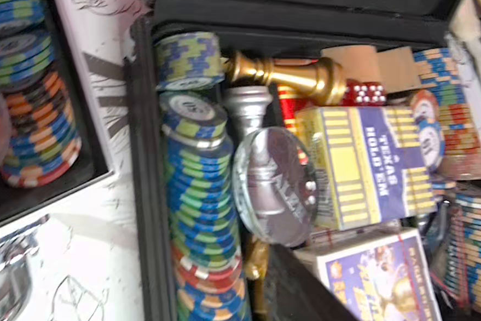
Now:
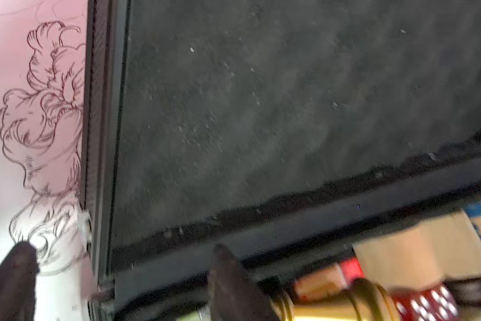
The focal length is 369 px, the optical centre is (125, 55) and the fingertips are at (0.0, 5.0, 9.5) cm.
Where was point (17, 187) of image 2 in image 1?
out of view
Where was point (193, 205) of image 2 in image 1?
out of view
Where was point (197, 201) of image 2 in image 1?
out of view
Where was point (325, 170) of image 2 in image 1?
out of view
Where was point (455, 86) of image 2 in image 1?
out of view
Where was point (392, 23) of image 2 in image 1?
out of view
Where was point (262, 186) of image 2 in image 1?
out of view
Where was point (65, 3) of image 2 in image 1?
out of view
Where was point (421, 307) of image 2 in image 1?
[361, 90]
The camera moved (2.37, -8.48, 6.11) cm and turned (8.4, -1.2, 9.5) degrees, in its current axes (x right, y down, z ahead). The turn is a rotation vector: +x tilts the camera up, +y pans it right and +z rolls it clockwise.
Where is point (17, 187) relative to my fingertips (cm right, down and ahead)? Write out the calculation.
Same point in image 1: out of view, so can't triangulate
Depth ~ 18.7 cm
Right of the camera ~ -5.4 cm
Down from the camera ~ 6.2 cm
From the fingertips = (right, down, depth) - fingertips = (-5.4, 6.2, 18.7) - (0.0, 5.0, 9.5) = (-5.4, 1.2, 9.2) cm
Between the fingers? no
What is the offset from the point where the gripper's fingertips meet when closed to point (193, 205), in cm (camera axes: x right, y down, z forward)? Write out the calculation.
Same point in image 1: out of view, so can't triangulate
Depth ~ 16.2 cm
Right of the camera ~ 3.0 cm
Down from the camera ~ 6.2 cm
From the fingertips = (right, down, depth) - fingertips = (3.0, 6.2, 16.2) - (0.0, 5.0, 9.5) = (3.0, 1.2, 6.7) cm
Between the fingers? no
